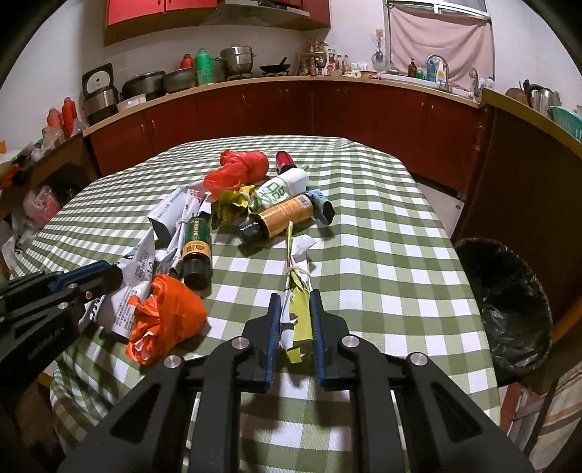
farther of the spot at pixel (368, 202) and the spot at pixel (108, 207): The spot at pixel (108, 207)
estimated 3D distance, the spot at pixel (221, 223) to the spot at pixel (128, 367): 14.8 centimeters
nearer item, the spot at pixel (239, 74) vs the spot at pixel (128, 367): The spot at pixel (128, 367)
